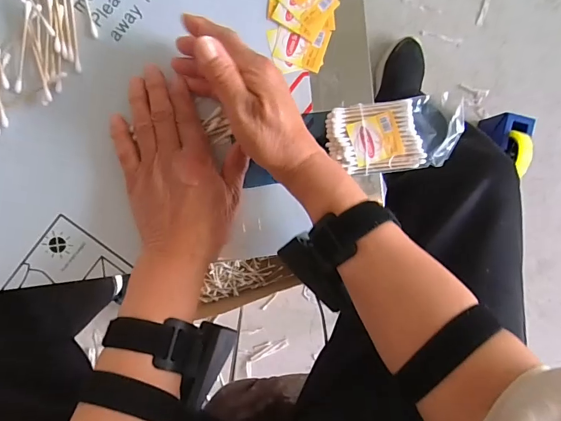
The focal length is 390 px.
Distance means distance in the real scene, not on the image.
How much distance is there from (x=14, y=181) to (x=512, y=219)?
45.2 centimetres

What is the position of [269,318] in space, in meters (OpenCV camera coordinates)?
(-0.023, 0.227, 0.819)

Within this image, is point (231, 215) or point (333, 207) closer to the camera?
point (333, 207)

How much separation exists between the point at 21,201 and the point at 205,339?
200mm

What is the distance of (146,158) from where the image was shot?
13.07 inches

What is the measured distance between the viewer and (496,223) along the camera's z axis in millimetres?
356

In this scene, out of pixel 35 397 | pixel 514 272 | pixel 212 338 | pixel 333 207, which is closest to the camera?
pixel 333 207

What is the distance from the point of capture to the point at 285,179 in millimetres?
292

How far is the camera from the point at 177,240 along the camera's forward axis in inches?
12.16

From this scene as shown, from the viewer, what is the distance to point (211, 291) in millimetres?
800

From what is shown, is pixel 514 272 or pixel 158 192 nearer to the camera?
pixel 158 192

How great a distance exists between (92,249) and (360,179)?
0.25 metres

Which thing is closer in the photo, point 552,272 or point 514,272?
point 514,272

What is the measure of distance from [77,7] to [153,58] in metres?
0.07

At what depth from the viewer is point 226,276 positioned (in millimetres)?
804

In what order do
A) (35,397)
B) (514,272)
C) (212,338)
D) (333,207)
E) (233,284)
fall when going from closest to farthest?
1. (333,207)
2. (212,338)
3. (514,272)
4. (35,397)
5. (233,284)

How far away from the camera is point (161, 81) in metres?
0.34

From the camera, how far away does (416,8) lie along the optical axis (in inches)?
32.64

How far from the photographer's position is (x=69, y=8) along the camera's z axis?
1.130 ft

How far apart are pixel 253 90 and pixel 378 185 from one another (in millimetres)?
152

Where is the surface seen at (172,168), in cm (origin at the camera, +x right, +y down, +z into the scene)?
(-8.6, -3.4, 32.0)

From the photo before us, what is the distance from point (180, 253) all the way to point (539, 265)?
87.9 centimetres

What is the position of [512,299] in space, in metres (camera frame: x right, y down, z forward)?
(0.216, 0.082, 0.353)
